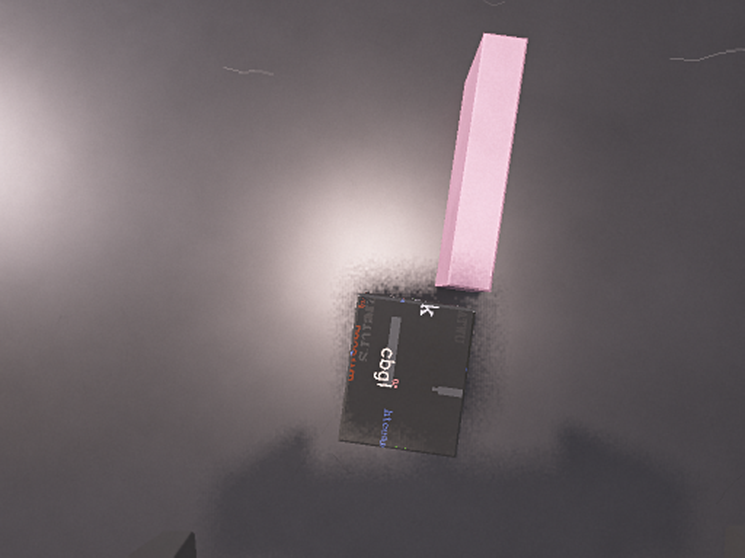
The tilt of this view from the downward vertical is 2°.
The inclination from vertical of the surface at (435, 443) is 90°.
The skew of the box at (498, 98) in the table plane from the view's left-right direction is 82°.
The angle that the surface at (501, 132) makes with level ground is 0°.
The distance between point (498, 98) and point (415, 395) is 0.12 metres.
